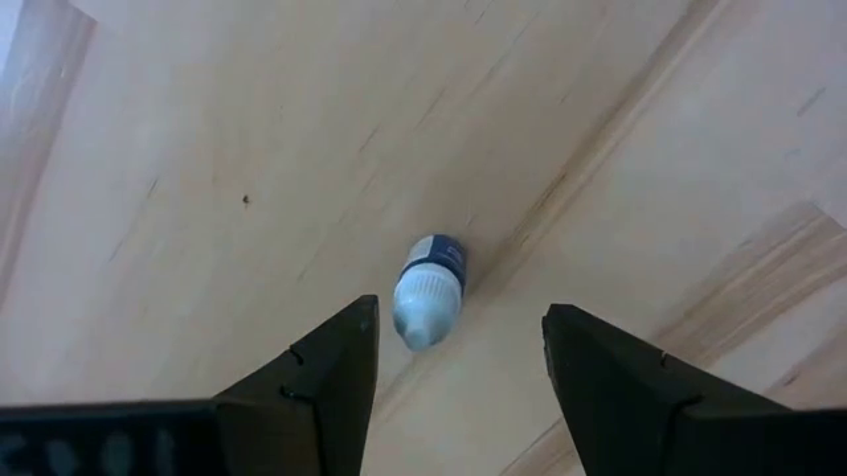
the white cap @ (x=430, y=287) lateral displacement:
left by 0.009 metres
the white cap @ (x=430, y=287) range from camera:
0.103 metres
